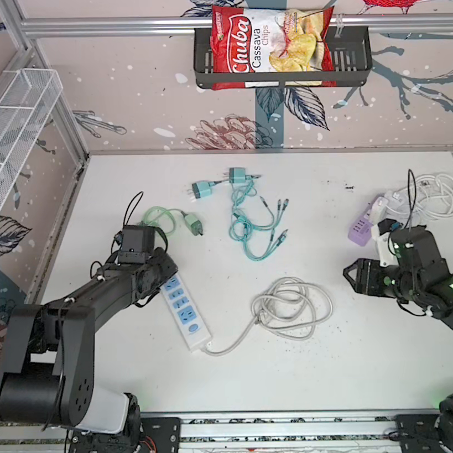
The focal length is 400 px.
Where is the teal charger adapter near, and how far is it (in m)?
(201, 190), 1.117 m
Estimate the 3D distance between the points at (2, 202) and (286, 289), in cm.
61.6
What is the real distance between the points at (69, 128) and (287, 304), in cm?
80.5
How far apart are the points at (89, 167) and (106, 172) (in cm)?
5.3
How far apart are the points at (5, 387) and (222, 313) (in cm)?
51.9
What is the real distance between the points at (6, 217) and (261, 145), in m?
0.726
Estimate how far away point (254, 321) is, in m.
0.887
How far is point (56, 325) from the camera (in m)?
0.494
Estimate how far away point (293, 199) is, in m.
1.119
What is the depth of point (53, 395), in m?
0.435
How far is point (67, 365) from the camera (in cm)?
44.9
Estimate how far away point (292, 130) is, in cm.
124.9
